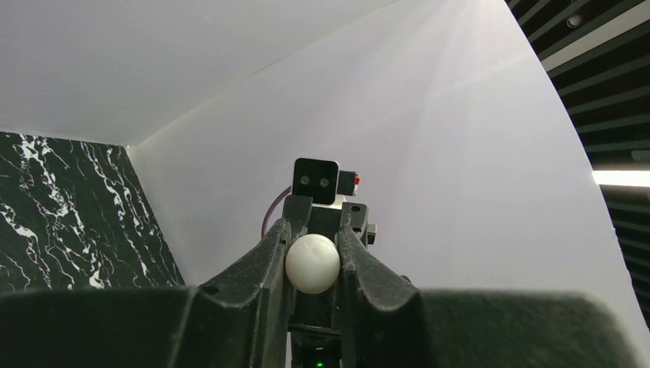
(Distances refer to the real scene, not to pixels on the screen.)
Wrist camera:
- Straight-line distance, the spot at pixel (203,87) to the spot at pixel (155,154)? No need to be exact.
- 238 mm
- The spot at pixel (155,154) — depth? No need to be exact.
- 866 mm
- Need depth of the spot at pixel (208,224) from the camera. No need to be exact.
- 849 mm
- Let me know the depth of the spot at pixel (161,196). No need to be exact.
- 859 mm
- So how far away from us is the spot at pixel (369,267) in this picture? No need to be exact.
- 91 mm
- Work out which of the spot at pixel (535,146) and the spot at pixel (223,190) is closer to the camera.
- the spot at pixel (535,146)
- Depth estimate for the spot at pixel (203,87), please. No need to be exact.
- 767 mm
